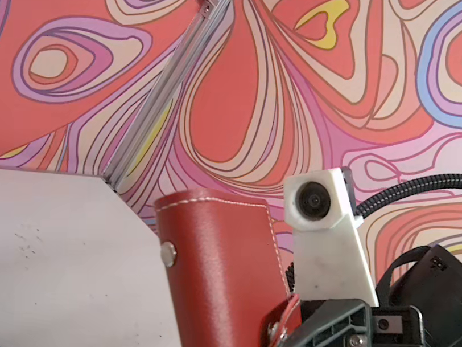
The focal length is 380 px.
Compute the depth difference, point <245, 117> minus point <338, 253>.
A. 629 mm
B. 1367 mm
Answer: A. 629 mm
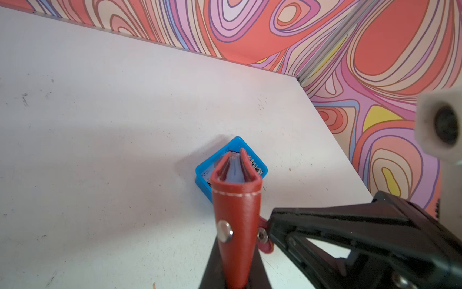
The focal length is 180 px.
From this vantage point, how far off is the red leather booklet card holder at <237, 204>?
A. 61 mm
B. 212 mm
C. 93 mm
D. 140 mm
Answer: A. 61 mm
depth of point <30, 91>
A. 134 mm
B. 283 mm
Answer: B. 283 mm
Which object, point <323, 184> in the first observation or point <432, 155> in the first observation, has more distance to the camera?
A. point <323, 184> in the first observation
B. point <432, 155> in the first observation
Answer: B. point <432, 155> in the first observation
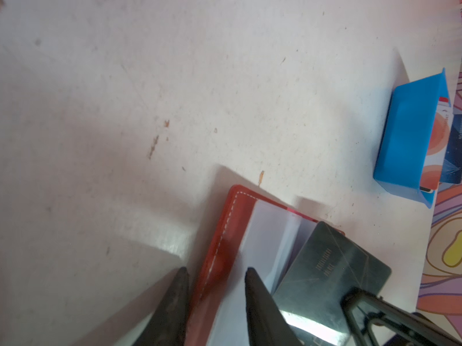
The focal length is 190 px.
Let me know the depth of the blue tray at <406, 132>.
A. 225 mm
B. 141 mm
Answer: A. 225 mm
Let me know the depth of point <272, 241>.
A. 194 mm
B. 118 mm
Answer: B. 118 mm
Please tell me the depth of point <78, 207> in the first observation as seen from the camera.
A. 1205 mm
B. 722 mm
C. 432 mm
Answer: B. 722 mm
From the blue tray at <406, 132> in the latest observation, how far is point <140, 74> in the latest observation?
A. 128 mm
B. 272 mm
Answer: B. 272 mm
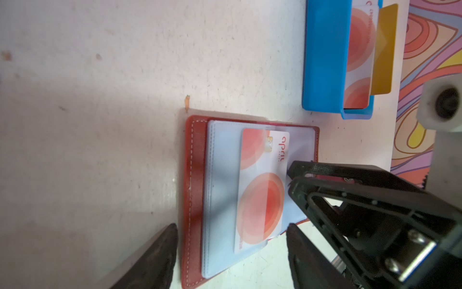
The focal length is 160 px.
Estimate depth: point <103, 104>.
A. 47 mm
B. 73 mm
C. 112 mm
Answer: B. 73 mm
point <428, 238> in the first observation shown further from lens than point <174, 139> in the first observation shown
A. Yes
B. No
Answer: B. No
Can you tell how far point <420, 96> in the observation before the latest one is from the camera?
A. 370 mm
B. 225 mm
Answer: B. 225 mm
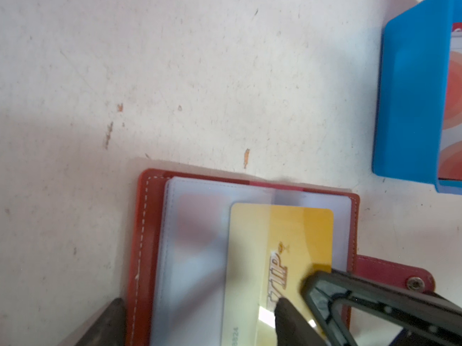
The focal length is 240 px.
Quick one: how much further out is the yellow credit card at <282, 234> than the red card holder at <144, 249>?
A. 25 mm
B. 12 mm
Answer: A. 25 mm
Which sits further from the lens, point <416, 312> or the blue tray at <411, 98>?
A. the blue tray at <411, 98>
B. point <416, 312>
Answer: A. the blue tray at <411, 98>
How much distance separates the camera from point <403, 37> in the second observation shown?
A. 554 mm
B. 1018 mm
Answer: A. 554 mm
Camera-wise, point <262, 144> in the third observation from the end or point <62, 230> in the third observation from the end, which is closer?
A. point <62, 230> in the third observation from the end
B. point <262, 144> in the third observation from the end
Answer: A. point <62, 230> in the third observation from the end
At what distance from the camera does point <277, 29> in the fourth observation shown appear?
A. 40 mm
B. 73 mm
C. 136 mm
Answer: C. 136 mm
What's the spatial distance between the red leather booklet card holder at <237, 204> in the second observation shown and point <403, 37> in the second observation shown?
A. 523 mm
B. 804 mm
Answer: B. 804 mm
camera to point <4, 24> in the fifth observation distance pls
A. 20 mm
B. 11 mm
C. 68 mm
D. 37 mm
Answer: C. 68 mm
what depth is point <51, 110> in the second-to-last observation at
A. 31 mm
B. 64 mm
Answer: B. 64 mm
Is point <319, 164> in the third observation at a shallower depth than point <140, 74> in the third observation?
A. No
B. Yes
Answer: A. No
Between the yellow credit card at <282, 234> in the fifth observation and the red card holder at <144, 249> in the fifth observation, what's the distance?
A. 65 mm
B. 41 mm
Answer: A. 65 mm
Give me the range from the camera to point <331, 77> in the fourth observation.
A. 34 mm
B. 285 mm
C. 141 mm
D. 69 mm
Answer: C. 141 mm
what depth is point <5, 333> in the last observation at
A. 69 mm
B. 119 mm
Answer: A. 69 mm
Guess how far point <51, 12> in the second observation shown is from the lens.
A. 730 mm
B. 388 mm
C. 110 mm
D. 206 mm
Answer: B. 388 mm
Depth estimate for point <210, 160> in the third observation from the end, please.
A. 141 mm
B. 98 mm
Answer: B. 98 mm
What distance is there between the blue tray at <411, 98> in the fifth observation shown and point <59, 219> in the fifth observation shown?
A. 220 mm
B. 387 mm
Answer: A. 220 mm
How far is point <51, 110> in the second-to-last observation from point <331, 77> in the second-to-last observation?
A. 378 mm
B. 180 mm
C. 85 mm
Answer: B. 180 mm
